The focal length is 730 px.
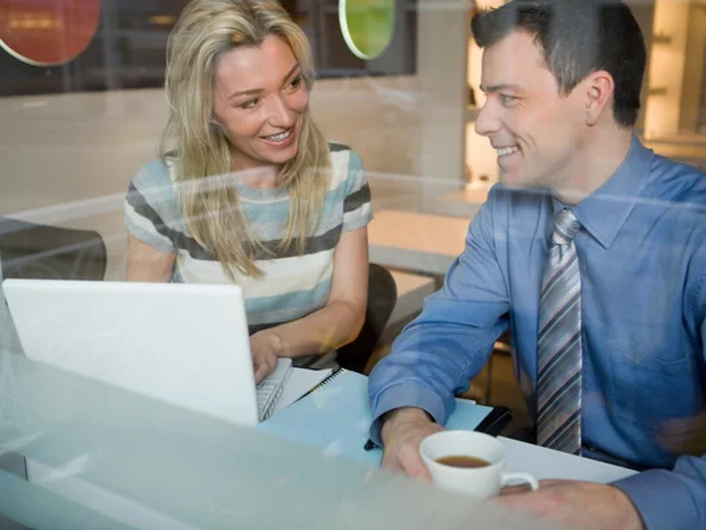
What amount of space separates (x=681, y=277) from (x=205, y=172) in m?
0.86

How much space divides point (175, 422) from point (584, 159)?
0.64m

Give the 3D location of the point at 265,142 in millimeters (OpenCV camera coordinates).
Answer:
(-169, -237, 1403)

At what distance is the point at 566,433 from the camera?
1069 mm

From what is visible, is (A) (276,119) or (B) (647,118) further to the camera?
(A) (276,119)

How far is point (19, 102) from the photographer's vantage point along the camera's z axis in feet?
5.82

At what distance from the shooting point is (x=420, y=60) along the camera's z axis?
309cm

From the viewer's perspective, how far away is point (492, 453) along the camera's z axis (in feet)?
2.09

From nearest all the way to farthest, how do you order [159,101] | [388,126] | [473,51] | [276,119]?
[473,51] → [276,119] → [159,101] → [388,126]

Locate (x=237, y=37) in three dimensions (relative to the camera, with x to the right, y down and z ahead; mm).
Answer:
(-206, -406, 1299)

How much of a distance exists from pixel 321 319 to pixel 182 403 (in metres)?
0.64

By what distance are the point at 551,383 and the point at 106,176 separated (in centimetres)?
146

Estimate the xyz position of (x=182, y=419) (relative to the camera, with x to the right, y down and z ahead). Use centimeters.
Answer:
(-20, 18, 83)

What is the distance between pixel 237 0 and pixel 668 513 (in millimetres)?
1051

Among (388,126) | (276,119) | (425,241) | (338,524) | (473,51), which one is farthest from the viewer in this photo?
(388,126)

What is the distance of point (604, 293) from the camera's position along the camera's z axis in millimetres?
998

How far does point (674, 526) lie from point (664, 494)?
0.10 feet

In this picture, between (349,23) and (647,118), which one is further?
(349,23)

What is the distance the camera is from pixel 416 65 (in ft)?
10.3

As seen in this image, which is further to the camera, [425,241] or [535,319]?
[425,241]

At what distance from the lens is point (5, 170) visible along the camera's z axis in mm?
1569

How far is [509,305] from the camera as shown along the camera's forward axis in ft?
3.73

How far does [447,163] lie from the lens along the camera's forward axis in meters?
3.06
